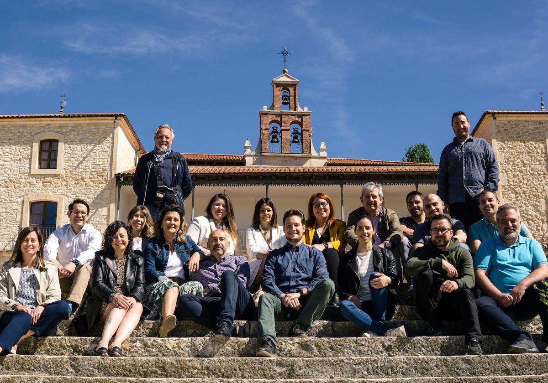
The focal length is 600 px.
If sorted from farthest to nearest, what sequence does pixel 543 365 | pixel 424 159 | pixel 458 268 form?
pixel 424 159
pixel 458 268
pixel 543 365

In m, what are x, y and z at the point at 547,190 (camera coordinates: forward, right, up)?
(22.67, 10.28, 0.04)

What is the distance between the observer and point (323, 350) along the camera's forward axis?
4.71 metres

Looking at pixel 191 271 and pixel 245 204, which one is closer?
pixel 191 271

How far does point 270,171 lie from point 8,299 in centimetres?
1583

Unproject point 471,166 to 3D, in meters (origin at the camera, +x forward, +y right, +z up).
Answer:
(6.89, 2.26, 0.28)

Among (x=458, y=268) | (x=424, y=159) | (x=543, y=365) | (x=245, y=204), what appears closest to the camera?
(x=543, y=365)

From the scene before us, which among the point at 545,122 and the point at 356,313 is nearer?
the point at 356,313

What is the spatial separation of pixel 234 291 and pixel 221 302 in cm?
15

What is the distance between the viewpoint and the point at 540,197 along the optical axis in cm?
2255

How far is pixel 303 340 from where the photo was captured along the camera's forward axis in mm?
4723

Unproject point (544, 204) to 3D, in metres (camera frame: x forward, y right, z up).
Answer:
(22.47, 10.07, -0.48)

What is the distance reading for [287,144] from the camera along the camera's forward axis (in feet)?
92.1

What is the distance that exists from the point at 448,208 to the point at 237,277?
304cm

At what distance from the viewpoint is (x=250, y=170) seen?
21.0 m

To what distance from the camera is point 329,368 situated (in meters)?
4.37

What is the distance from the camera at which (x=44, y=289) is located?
17.1 feet

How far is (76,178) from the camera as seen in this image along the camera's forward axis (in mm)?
22859

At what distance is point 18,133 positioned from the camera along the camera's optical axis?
76.9 ft

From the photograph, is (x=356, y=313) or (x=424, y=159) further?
(x=424, y=159)

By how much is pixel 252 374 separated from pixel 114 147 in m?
20.0

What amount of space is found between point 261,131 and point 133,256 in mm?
22713

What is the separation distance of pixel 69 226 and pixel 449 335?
4.06 m
